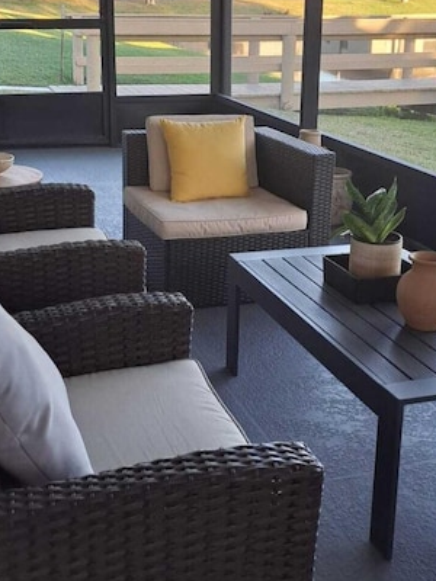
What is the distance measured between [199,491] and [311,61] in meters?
4.11

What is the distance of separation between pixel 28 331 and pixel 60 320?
0.26 ft

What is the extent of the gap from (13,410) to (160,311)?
2.31ft

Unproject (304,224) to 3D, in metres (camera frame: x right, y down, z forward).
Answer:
(0.37, -0.28, 3.37)

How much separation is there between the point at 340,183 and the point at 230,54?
2569mm

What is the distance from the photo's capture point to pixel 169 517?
4.14 feet

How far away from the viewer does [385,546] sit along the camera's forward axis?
6.57 ft

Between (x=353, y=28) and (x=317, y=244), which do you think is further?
(x=353, y=28)

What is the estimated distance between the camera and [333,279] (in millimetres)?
2511

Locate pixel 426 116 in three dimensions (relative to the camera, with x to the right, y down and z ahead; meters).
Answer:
(1.47, -1.23, 5.54)

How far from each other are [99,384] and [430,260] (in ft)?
3.12

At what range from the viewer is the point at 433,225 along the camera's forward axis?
13.3 feet

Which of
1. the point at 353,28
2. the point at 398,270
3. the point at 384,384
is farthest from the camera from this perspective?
the point at 353,28

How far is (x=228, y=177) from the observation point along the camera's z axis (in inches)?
140

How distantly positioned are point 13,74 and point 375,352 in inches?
196

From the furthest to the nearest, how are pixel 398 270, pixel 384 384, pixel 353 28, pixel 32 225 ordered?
pixel 353 28
pixel 32 225
pixel 398 270
pixel 384 384

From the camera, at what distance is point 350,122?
580 centimetres

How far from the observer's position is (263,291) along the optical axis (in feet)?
8.42

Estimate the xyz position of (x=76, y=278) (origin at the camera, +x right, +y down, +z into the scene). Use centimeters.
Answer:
(-39, -4, 221)

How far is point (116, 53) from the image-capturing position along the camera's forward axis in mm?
6427

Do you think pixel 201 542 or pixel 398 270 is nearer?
pixel 201 542

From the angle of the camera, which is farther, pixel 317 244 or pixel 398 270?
pixel 317 244

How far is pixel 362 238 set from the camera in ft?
7.87
